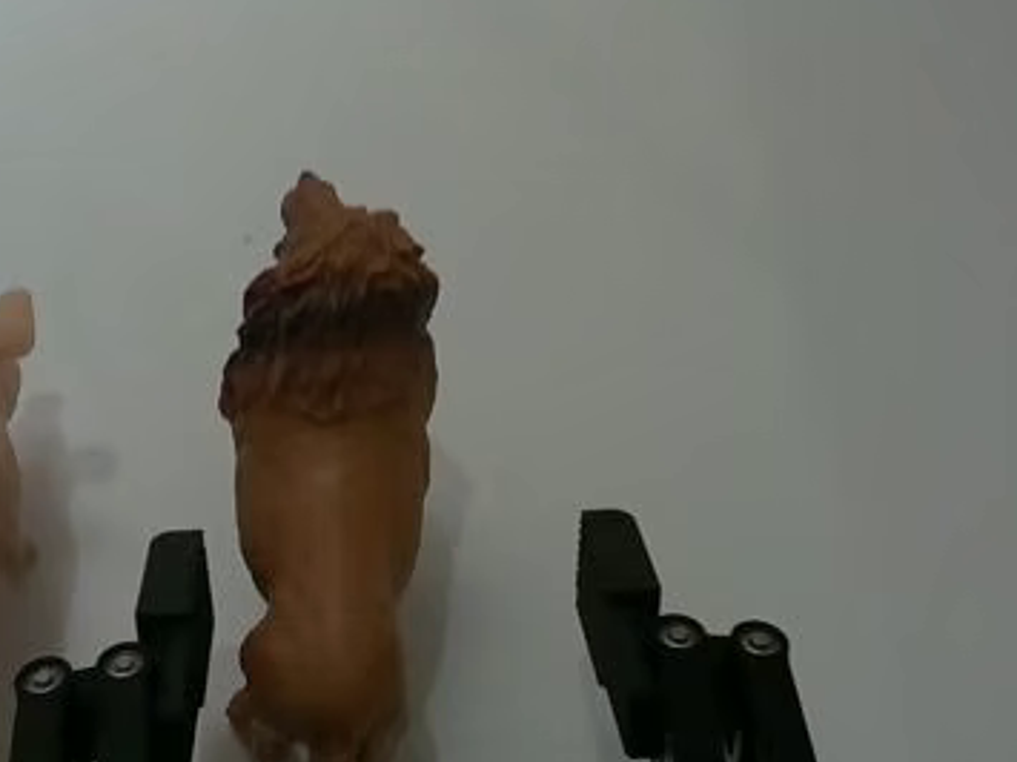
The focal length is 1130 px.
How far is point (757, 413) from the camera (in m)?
0.24
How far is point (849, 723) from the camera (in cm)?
19.4
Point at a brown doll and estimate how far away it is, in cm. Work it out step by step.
Position in the image: (330, 370)
Endpoints: (235, 479), (424, 492)
Size in pixels = √((424 − 235)² + (492 − 479)²) = 189 px
True size ≈ 2.7 cm
Depth = focal length × true size ÷ size in pixels = 1130 × 2.7 ÷ 189 = 16.1 cm
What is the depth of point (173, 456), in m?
0.23
